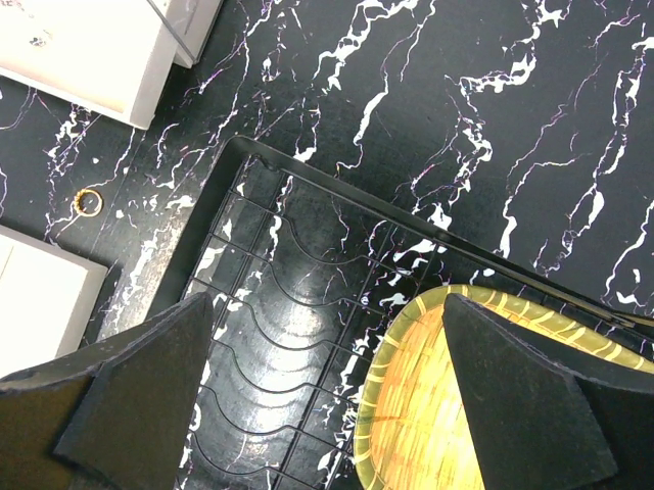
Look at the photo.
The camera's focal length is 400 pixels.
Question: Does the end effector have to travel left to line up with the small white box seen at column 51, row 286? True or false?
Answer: true

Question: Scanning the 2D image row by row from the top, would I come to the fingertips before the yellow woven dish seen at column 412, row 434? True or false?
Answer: true

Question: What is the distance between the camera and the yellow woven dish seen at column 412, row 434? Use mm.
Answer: 286 mm

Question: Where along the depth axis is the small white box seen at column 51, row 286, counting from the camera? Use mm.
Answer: 322 mm

